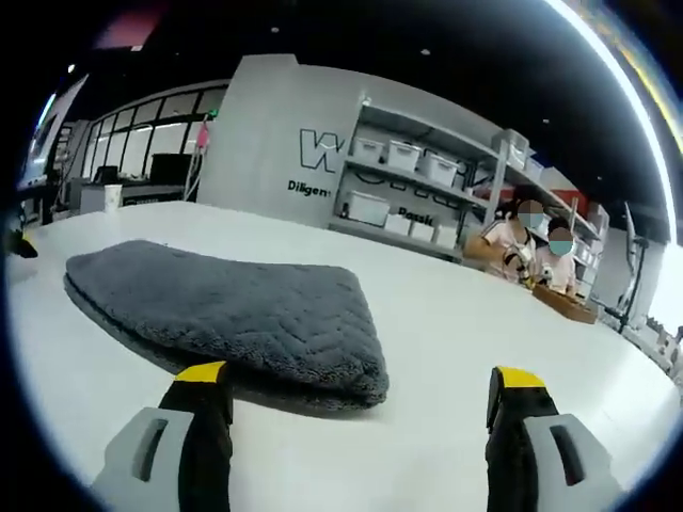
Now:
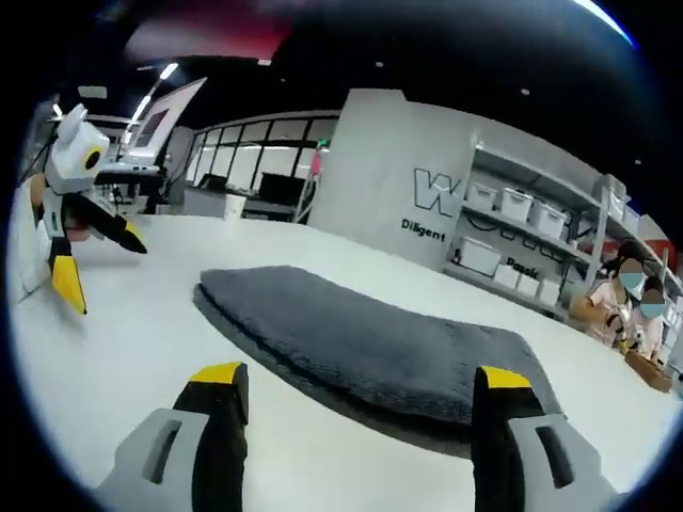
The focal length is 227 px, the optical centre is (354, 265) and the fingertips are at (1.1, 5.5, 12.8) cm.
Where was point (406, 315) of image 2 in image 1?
[221, 265]
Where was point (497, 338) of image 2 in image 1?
[311, 275]
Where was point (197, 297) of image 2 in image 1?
[67, 286]
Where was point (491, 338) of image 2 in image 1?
[305, 276]
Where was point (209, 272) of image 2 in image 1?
[70, 260]
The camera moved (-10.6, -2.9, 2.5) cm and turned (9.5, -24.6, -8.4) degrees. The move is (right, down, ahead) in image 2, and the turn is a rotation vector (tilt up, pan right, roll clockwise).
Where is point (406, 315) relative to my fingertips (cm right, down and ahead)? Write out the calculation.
In image 1: (221, 265)
Lens distortion: too large to triangulate
Estimated depth ≈ 24.6 cm
Right of the camera ≈ 5.8 cm
Down from the camera ≈ 5.6 cm
From the fingertips = (right, down, depth) - fingertips = (5.8, 5.6, 24.6) - (1.1, 5.5, 12.8) = (4.7, 0.1, 11.8) cm
Between the fingers? no
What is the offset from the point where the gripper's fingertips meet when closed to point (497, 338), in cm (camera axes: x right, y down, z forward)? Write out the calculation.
In image 1: (311, 275)
Lens distortion: too large to triangulate
Estimated depth ≈ 20.8 cm
Right of the camera ≈ 16.1 cm
Down from the camera ≈ 8.2 cm
From the fingertips = (right, down, depth) - fingertips = (16.1, 8.2, 20.8) - (1.1, 5.5, 12.8) = (15.0, 2.7, 8.0) cm
Between the fingers? no
